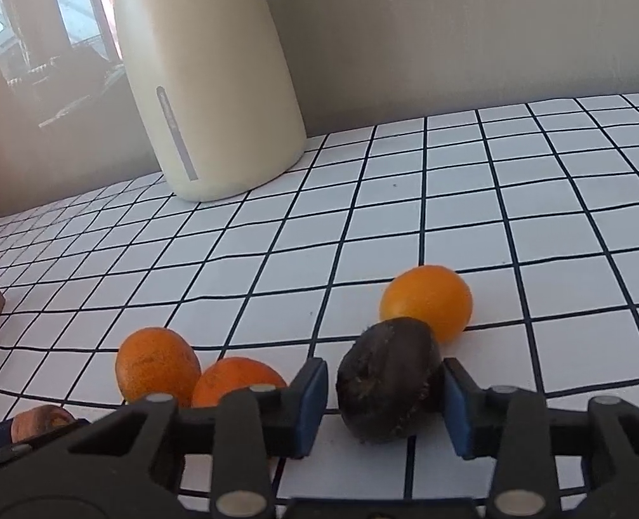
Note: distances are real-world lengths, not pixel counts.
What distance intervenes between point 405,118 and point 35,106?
1.590ft

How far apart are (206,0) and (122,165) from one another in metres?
0.30

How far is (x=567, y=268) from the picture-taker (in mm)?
199

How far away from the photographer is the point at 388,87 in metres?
0.43

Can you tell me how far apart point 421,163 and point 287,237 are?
0.11 meters

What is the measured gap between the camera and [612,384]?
142 millimetres

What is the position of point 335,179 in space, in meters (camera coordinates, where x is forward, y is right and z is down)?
(0.351, 0.012, -0.060)

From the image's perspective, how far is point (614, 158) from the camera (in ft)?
0.87

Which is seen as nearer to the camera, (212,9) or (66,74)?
(212,9)

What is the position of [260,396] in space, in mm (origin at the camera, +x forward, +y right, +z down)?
(98, -13, 29)

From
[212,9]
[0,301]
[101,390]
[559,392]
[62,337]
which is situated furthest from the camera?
[0,301]

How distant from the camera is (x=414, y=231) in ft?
0.86

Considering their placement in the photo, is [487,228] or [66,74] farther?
[66,74]

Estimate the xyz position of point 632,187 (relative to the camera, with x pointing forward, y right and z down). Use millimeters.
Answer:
(234, 183, -43)

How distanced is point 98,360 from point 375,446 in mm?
174

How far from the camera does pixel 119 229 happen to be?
0.40 metres

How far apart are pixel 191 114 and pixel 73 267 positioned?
16.3 cm

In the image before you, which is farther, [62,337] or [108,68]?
[108,68]

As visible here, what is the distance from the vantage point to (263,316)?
23.8 centimetres

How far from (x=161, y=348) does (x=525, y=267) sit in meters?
0.17

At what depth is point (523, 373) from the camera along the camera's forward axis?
16.1 cm

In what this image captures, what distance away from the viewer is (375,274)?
0.24 m

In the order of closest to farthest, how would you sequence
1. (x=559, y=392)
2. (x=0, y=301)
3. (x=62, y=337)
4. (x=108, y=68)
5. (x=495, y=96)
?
(x=559, y=392), (x=62, y=337), (x=0, y=301), (x=495, y=96), (x=108, y=68)
